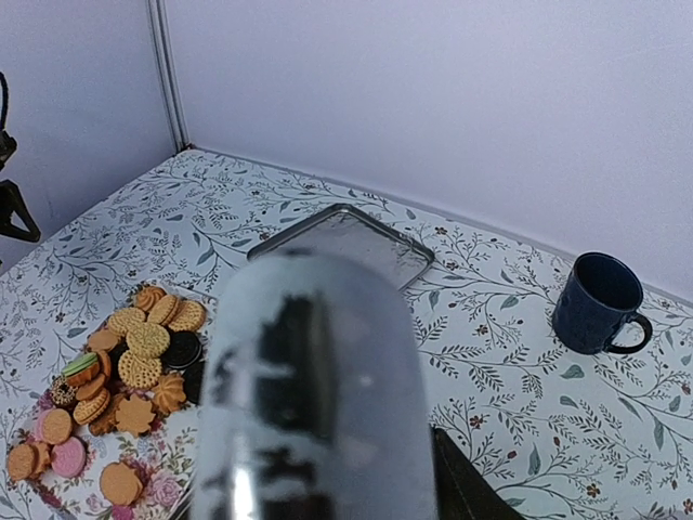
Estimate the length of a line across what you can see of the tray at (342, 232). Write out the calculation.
True span ≈ 20.7 cm
Edges: (287, 229), (433, 258)
Span in pixels = √((433 − 287)² + (258 − 229)²) = 149 px
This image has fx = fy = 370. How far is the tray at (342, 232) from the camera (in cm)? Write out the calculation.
Distance = focal length × true span ÷ span in pixels = 370 × 20.7 ÷ 149 = 51.4 cm
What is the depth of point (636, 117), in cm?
34.5
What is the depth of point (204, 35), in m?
0.606
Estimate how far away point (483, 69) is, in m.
0.423
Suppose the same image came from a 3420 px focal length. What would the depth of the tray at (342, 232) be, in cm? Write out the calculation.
Distance = focal length × true span ÷ span in pixels = 3420 × 20.7 ÷ 149 = 475.1 cm
